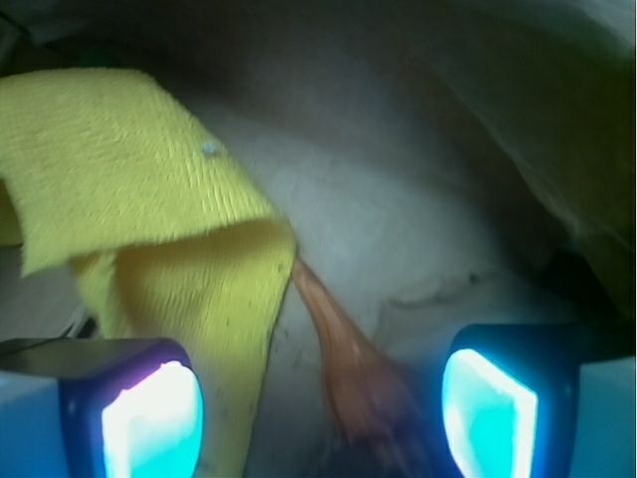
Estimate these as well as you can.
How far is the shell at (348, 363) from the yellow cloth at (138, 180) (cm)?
approximately 9.3 centimetres
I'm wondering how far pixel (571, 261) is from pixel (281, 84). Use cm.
approximately 12.3 centimetres
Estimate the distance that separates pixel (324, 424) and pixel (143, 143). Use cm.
approximately 11.4 centimetres
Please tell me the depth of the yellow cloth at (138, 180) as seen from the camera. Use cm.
approximately 9.1 centimetres
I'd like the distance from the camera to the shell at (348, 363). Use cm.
approximately 11.9 centimetres
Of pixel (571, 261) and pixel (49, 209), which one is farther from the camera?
pixel (571, 261)
